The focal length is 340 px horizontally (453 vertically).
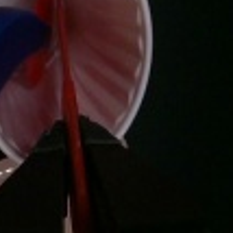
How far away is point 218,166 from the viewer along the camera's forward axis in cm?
43.0

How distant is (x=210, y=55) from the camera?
380mm

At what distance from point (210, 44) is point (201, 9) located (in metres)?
0.032

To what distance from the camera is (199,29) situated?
364 mm

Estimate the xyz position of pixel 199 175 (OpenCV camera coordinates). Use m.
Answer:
(0.093, 0.050, 0.418)

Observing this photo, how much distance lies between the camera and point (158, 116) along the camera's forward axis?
0.366m

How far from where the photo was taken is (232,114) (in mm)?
418

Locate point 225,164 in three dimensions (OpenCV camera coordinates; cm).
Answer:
(12.7, 4.2, 43.4)

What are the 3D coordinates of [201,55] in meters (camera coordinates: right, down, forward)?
(0.087, -0.048, 0.374)

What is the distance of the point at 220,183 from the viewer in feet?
1.442

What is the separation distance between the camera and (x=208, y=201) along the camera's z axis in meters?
0.436

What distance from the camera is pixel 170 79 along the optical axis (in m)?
0.362

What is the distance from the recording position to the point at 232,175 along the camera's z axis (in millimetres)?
445
